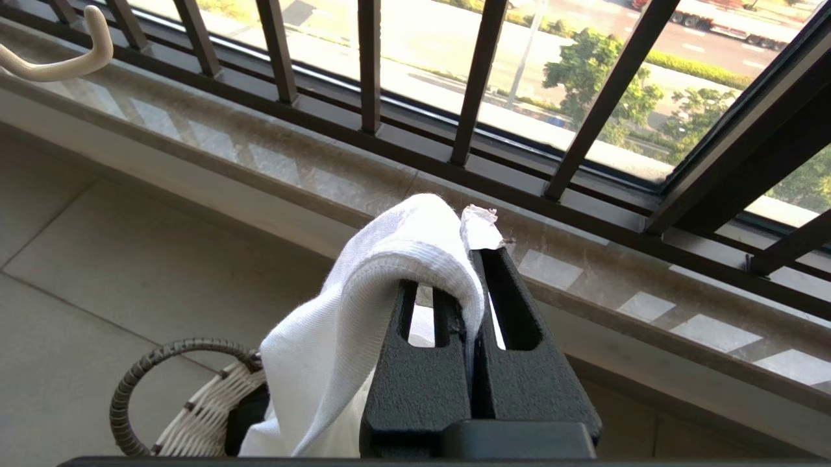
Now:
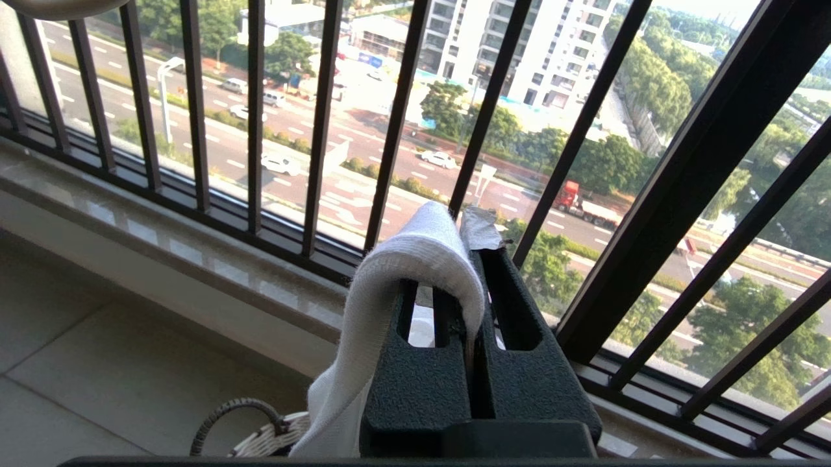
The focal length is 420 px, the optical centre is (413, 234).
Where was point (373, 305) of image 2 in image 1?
on the gripper
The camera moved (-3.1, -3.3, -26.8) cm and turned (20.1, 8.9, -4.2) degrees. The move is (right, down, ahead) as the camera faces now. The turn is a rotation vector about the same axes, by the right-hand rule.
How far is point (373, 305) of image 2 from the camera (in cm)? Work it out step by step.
In image 1: it moves with the camera, so can't triangulate
Depth: about 10.2 cm
